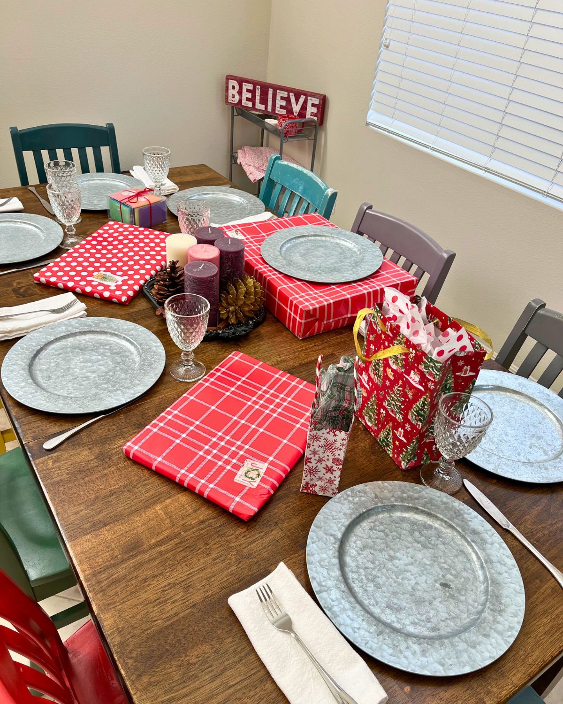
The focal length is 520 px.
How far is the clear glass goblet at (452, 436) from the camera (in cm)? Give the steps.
Endpoints: (471, 395), (435, 489)
Actual size: about 16.3 cm
Size in pixels = sqrt((471 - 435)^2 + (489 - 395)^2) = 101 px
Depth = focal length * actual size / size in pixels = 520 * 16.3 / 101 = 83.9 cm
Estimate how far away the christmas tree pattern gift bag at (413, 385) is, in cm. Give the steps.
Endpoints: (399, 291), (400, 468)
Actual size: about 29.4 cm
Size in pixels = sqrt((400 - 399)^2 + (468 - 291)^2) = 177 px
Depth = focal length * actual size / size in pixels = 520 * 29.4 / 177 = 86.4 cm
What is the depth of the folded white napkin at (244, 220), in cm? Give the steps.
Endpoints: (212, 226), (271, 212)
Actual size: about 18.2 cm
Size in pixels = sqrt((271 - 212)^2 + (226 - 212)^2) = 61 px
Depth = focal length * actual size / size in pixels = 520 * 18.2 / 61 = 155.1 cm
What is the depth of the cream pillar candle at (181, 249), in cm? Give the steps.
Endpoints: (181, 233), (181, 267)
Actual size: about 8.0 cm
Size in pixels = 267 - 233 = 34 px
Depth = focal length * actual size / size in pixels = 520 * 8.0 / 34 = 122.4 cm
